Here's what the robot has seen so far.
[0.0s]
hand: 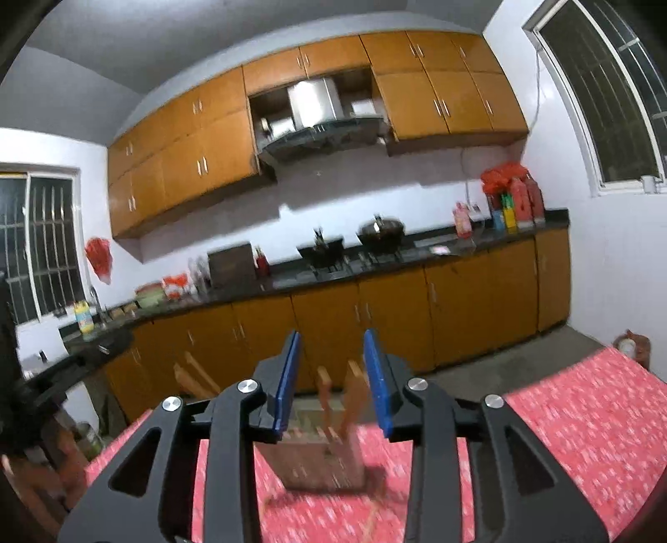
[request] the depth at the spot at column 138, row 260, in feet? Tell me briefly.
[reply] I'd estimate 7 ft.
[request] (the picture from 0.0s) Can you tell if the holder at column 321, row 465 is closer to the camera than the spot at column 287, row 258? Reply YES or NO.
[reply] YES
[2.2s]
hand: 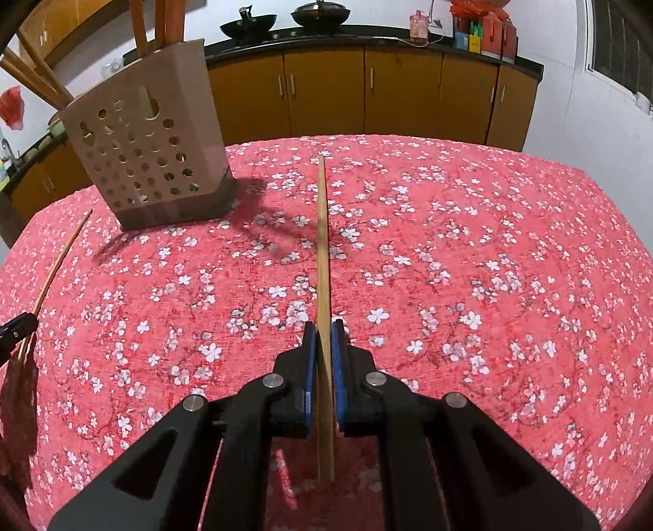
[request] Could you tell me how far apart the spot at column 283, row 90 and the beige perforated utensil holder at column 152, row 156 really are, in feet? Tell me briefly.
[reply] About 4 ft, straight-line.
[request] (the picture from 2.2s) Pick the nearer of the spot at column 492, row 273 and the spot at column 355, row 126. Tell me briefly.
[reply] It's the spot at column 492, row 273.
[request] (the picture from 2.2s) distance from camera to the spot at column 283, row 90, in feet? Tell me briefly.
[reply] I'd estimate 3 ft.
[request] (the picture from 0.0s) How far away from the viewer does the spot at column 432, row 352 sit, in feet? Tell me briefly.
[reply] That's 5 ft.
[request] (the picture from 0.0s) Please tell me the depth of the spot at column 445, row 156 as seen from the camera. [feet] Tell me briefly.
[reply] 6 ft from the camera.
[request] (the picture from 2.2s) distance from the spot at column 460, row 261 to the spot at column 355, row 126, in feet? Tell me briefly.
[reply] I get 4 ft.
